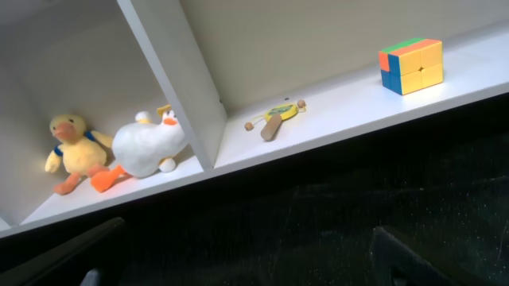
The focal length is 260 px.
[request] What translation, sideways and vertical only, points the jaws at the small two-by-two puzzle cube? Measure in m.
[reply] Right: 0.180 metres; up: 0.020 metres.
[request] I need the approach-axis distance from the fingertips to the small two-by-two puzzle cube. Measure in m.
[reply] 0.243 metres.
